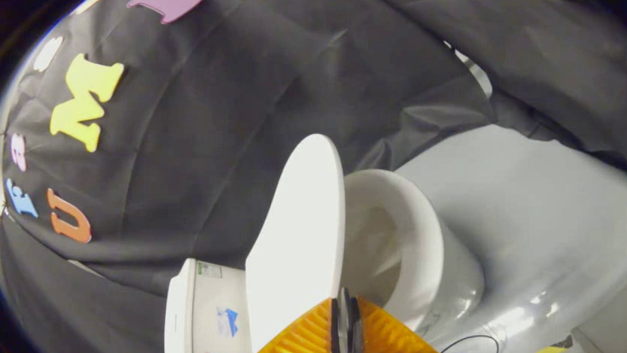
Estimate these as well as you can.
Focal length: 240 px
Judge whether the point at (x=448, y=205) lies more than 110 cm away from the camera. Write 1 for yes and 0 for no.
0
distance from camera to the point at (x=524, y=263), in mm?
About 370 mm.
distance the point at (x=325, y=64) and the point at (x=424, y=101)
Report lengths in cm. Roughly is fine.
About 40 cm.
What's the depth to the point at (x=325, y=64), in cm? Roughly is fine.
About 76 cm.
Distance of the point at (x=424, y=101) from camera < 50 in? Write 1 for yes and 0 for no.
1
